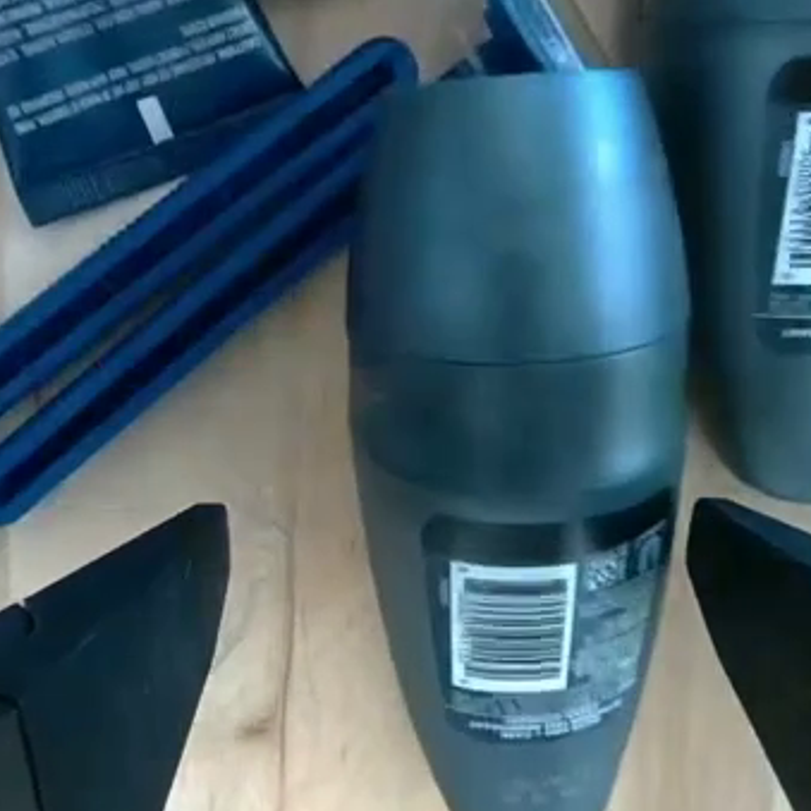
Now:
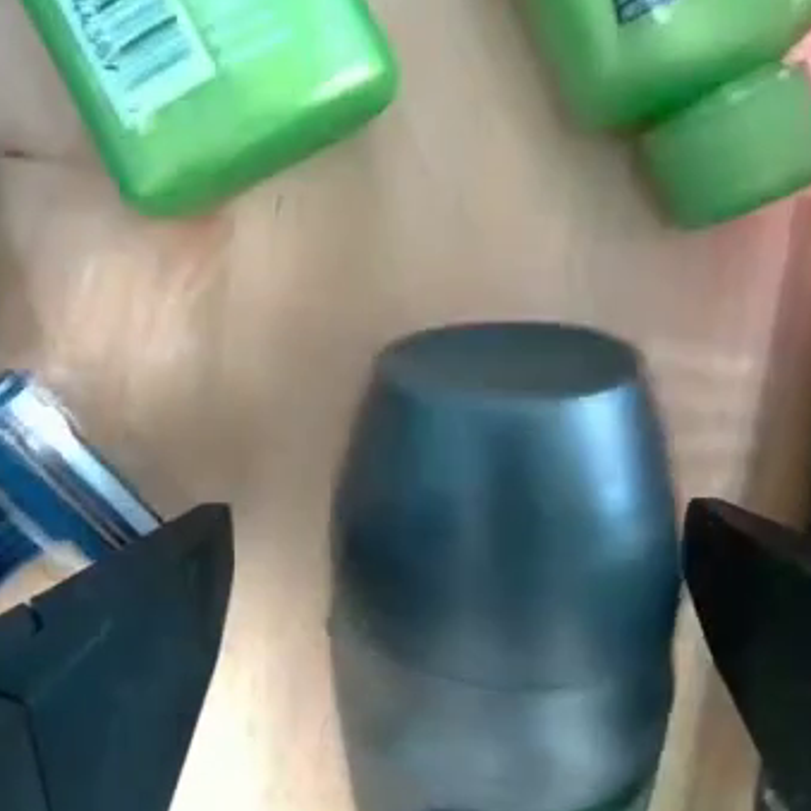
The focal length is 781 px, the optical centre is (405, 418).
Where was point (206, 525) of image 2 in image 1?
on the gripper
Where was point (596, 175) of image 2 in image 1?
out of view
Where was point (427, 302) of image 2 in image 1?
out of view
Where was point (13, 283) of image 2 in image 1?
out of view
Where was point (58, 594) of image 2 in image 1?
on the gripper
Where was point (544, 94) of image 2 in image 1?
out of view
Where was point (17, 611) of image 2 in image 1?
on the gripper
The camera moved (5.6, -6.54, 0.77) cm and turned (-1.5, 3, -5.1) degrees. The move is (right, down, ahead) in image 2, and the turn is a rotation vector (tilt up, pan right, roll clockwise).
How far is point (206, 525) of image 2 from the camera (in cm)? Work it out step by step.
In image 1: it moves with the camera, so can't triangulate
Depth by eye ≈ 9.7 cm
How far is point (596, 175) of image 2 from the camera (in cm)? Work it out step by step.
In image 1: out of view, so can't triangulate
Depth by eye ≈ 11.4 cm
